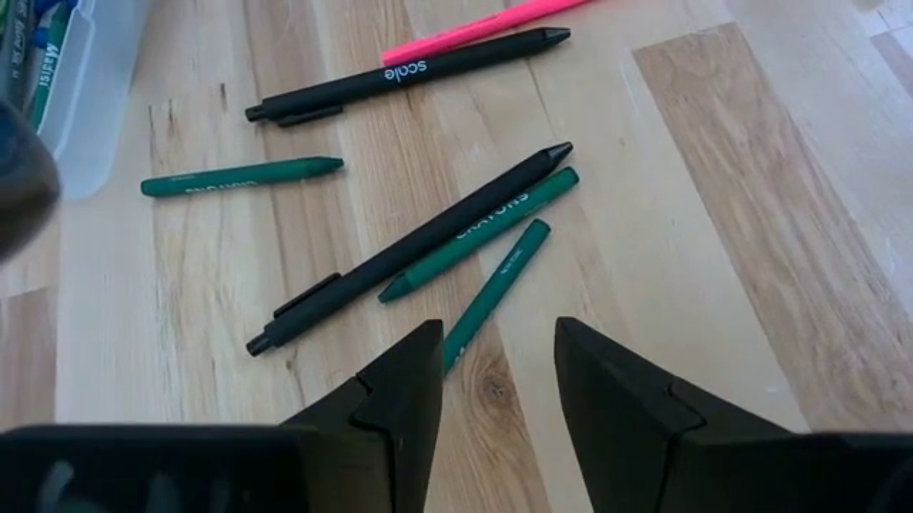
The black pen located at (308, 104) is the destination. Which way should the green crayon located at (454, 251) be pushed: left or right?
Answer:
left
If the robot picked up the green pen located at (315, 166), would it need to carry it left or right to reach the green crayon?
Answer:
right
is the green crayon down or up from the green pen located at (315, 166) in the photo? one word answer
Answer:
down
is the black pen located at (308, 104) down or up from the green crayon in the photo? one word answer
Answer:
up
